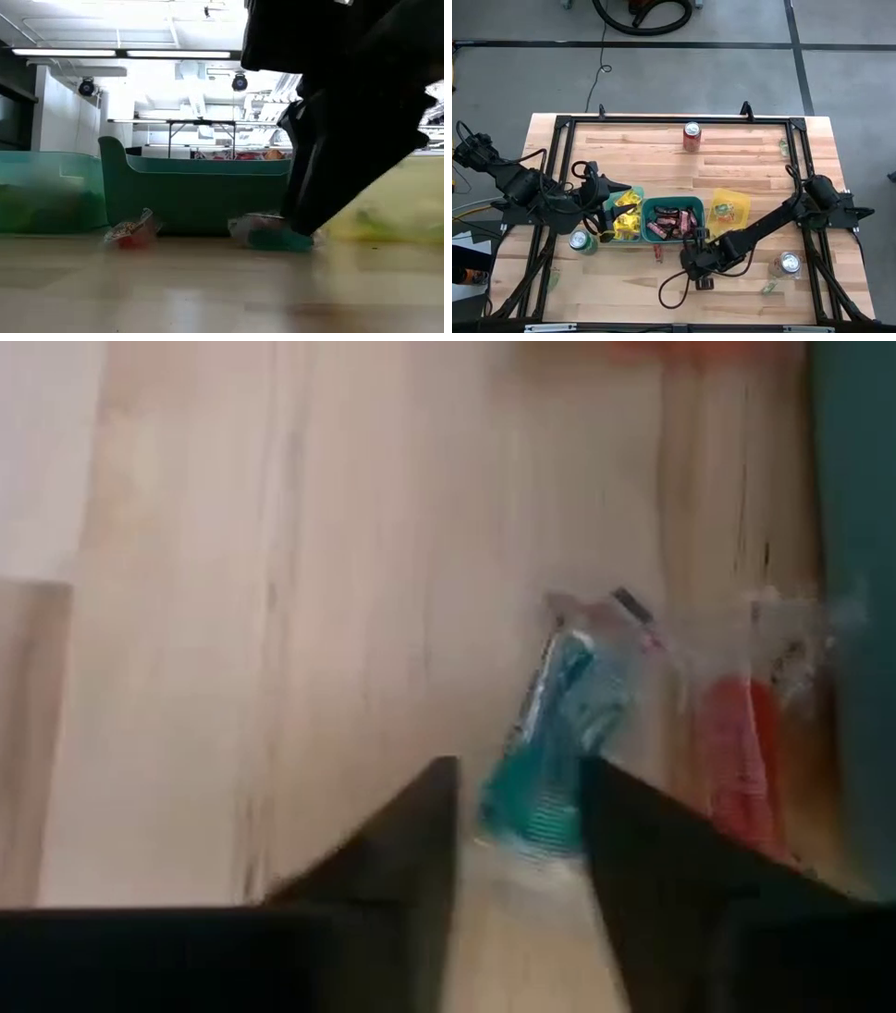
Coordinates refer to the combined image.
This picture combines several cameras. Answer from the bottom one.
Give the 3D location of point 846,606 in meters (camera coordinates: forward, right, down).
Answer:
(0.114, 0.077, -0.014)

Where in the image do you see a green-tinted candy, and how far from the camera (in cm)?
[551, 744], 12.3 cm

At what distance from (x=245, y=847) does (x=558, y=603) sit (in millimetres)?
81

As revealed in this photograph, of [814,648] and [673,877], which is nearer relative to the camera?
[673,877]

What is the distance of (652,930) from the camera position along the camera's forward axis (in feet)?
0.235

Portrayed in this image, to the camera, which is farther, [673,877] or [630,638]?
[630,638]

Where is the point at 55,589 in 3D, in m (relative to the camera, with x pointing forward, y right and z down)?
(0.127, -0.081, -0.018)

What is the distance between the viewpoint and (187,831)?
0.400ft

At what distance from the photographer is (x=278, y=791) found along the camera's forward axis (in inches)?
4.85

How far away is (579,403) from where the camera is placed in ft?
0.436

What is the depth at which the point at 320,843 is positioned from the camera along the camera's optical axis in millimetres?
122

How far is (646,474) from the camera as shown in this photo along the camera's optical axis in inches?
5.18

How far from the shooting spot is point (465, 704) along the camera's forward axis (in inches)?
4.95

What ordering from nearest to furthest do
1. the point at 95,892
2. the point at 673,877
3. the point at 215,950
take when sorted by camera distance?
1. the point at 215,950
2. the point at 673,877
3. the point at 95,892

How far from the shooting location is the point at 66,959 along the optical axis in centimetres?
3.6

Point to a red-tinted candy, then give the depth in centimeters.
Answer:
(730, 744), 12.1 centimeters

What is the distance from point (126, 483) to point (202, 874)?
0.082m

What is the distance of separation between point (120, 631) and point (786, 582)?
0.142 meters

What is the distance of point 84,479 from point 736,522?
14.0 cm
